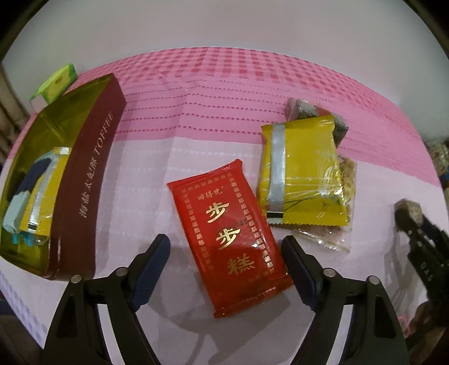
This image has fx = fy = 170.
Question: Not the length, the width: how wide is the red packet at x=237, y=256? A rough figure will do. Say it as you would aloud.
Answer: Five centimetres.

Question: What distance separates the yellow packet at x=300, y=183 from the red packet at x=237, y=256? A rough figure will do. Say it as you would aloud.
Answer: Seven centimetres.

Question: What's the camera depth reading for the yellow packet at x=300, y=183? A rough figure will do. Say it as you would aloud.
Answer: Twelve centimetres.

